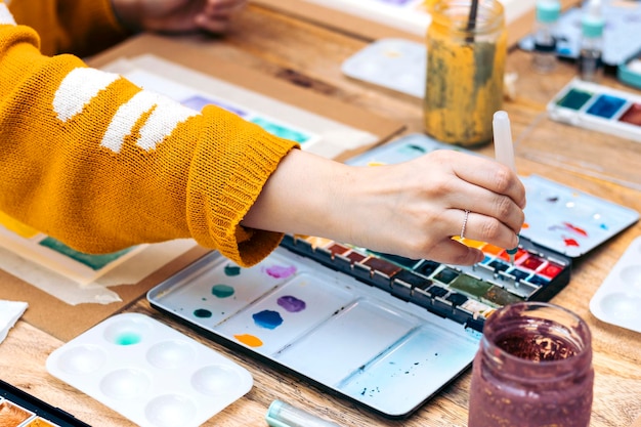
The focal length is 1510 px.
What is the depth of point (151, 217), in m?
1.08
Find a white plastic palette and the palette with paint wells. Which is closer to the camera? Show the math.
White plastic palette: pixel (390, 66), depth ≈ 139.3 cm
Palette with paint wells: pixel (381, 298), depth ≈ 108.4 cm
Compare the depths: 108.4 < 139.3
Closer: palette with paint wells
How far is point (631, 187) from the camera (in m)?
1.21
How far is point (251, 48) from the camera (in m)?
1.44
